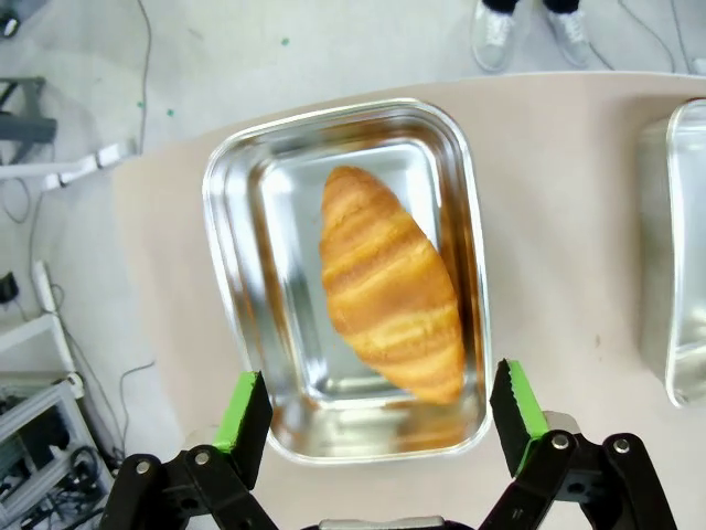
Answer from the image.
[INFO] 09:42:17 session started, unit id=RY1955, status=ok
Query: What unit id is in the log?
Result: The unit id is RY1955.
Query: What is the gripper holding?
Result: The gripper isn't holding anything; its fingers are open.
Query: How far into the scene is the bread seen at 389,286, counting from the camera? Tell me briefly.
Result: The distance between the lens and the bread seen at 389,286 is 19 cm.
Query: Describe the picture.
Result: A golden-brown, croissant-like bread sits in a shiny metal tray on a beige table, with two black and green gripper fingers at the bottom and part of another metal container on the right.
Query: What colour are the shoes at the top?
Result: The shoes are white.
